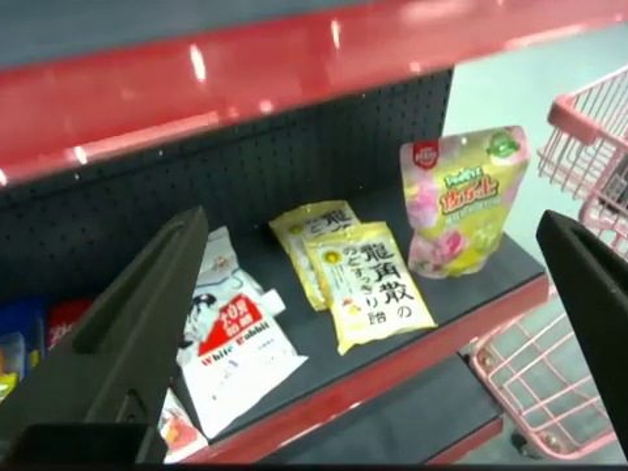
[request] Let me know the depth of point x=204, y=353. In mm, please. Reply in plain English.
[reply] 502 millimetres.
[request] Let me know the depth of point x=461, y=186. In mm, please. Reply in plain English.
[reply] 530 millimetres.
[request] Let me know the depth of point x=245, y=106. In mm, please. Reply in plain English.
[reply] 205 millimetres.
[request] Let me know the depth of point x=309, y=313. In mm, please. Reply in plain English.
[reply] 576 millimetres.
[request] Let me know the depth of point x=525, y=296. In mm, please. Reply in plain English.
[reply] 595 millimetres.
